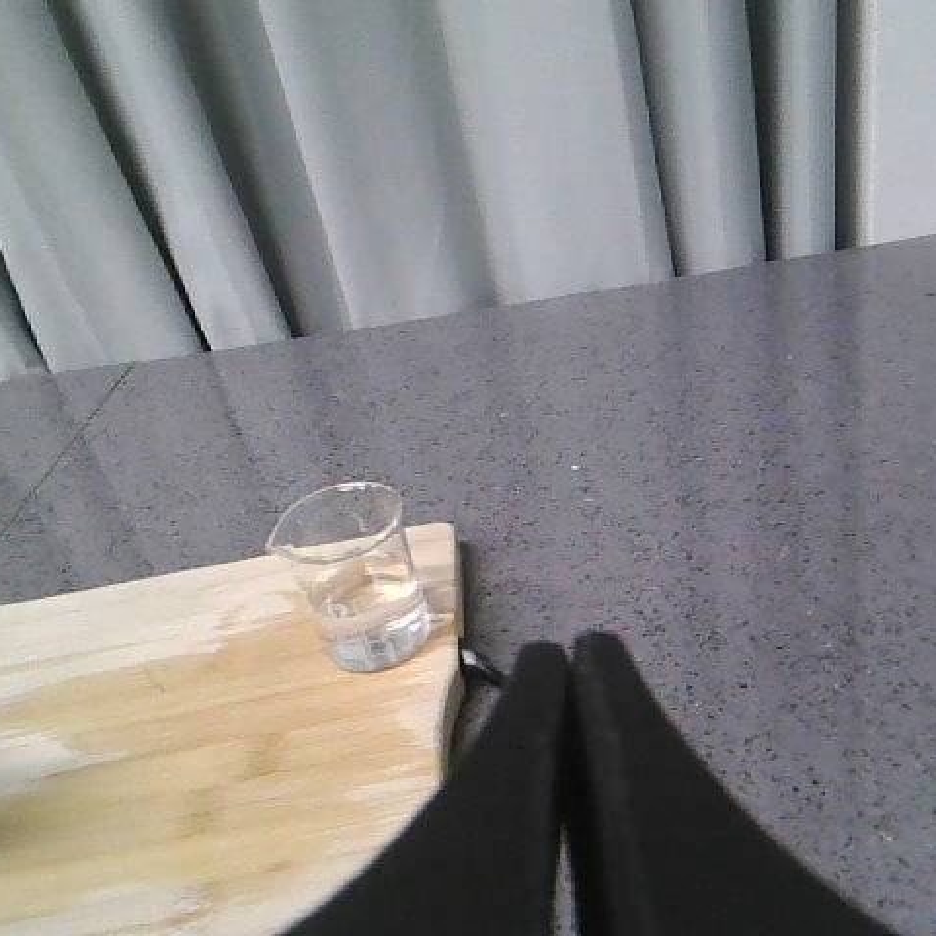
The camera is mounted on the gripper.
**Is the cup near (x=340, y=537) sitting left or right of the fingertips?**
left

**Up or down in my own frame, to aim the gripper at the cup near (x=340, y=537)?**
down

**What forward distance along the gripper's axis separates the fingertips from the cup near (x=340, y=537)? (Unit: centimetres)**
23.9 centimetres

